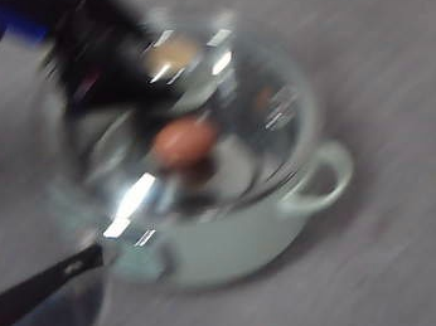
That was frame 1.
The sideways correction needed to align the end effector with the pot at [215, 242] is 55mm to the left.
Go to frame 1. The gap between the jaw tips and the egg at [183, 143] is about 403mm.
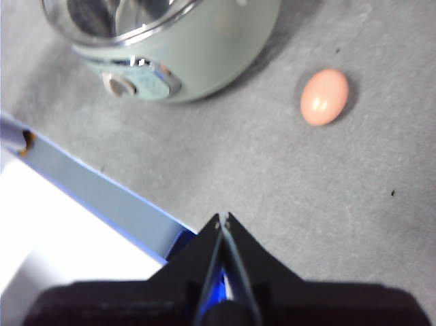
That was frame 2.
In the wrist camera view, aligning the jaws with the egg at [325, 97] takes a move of 100mm to the right and 23mm up.
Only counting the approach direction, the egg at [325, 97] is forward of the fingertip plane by 188mm.
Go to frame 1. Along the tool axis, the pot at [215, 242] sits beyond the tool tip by 272mm.
